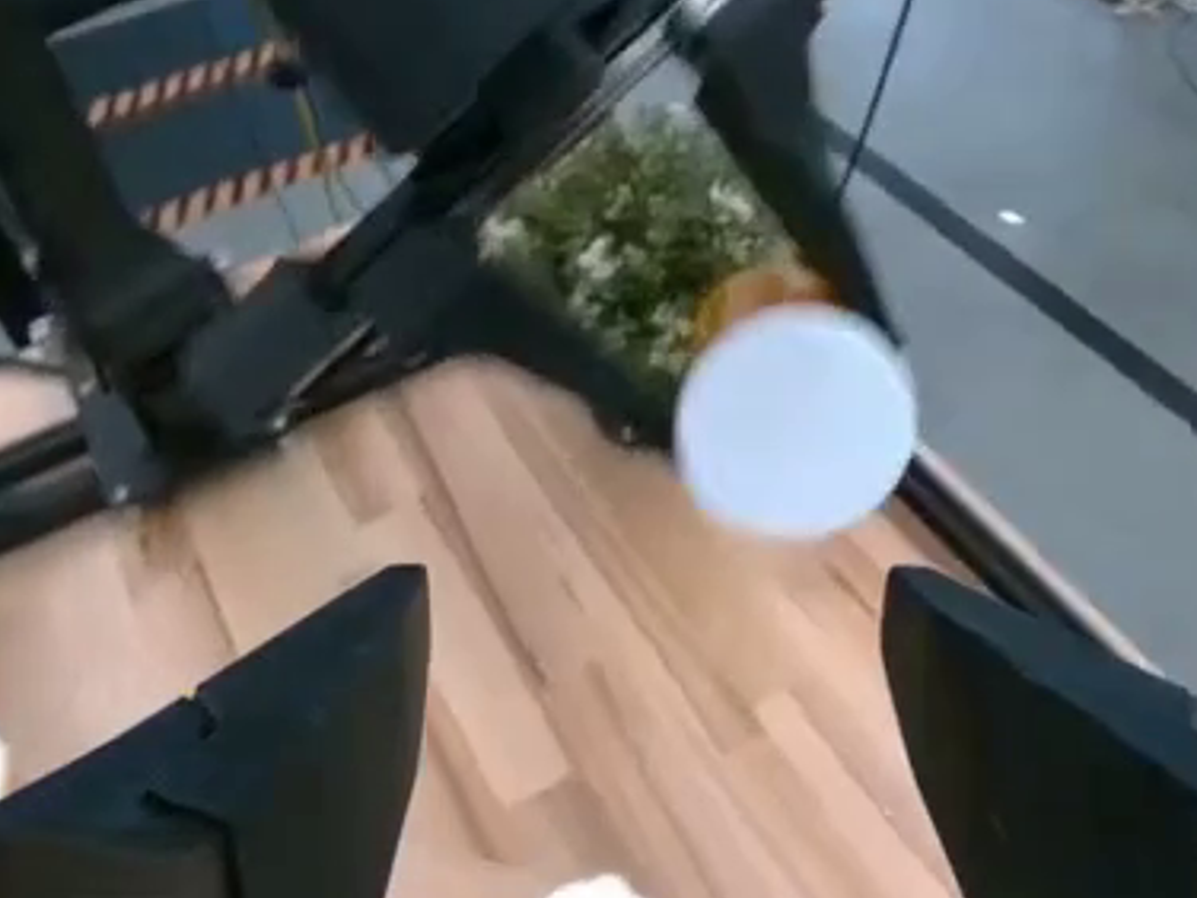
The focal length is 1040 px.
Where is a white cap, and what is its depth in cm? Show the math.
Pixel: (794, 441)
Edge pixels: (676, 420), (915, 420)
Span in the image = 915 - 676 = 239 px
Actual span ~ 4.6 cm
Distance = focal length * actual span / span in the image = 1040 * 4.6 / 239 = 20.0 cm
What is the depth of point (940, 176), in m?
2.176
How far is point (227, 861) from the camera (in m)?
0.059
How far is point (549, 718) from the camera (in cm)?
55.5
